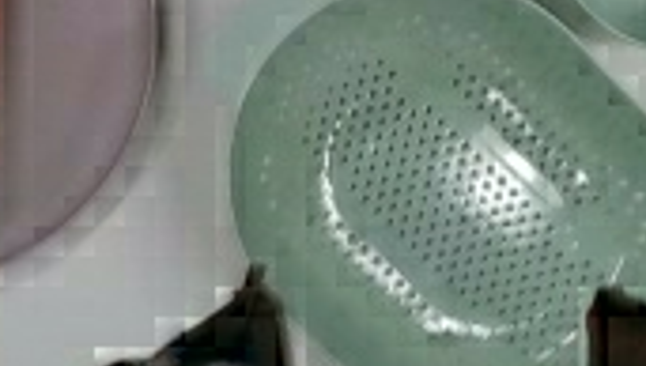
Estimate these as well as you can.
<question>Can you estimate how far the point at [534, 296] is from the strainer at [496, 224]? Use inches.</question>
<answer>approx. 1.5 inches</answer>
<question>distance from camera to the strainer at [496, 224]? Use inches.</question>
<answer>approx. 22.1 inches</answer>
<question>I want to know how far the point at [379, 284] is from the camera. Use inches.</question>
<answer>approx. 21.9 inches</answer>
